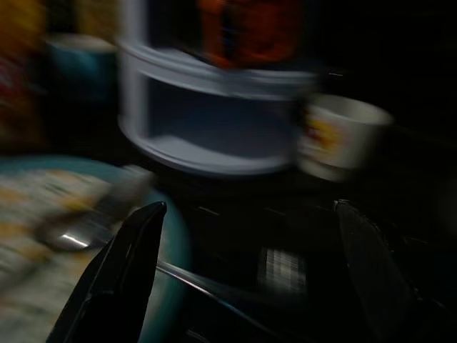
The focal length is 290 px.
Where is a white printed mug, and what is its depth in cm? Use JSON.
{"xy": [340, 135], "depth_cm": 32.8}
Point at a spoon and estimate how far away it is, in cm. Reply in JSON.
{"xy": [79, 229], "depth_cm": 19.1}
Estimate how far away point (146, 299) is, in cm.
8.6
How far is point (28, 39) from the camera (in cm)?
30.2
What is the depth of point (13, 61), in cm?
28.5
